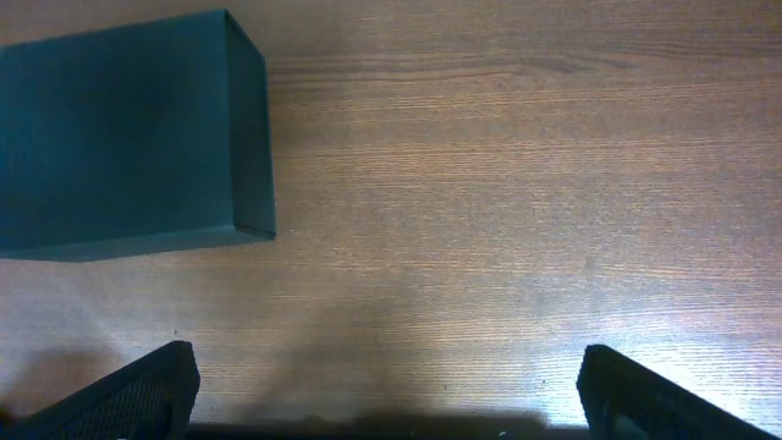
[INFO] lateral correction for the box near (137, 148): left
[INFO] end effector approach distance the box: 233 mm
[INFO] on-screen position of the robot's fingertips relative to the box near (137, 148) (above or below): below
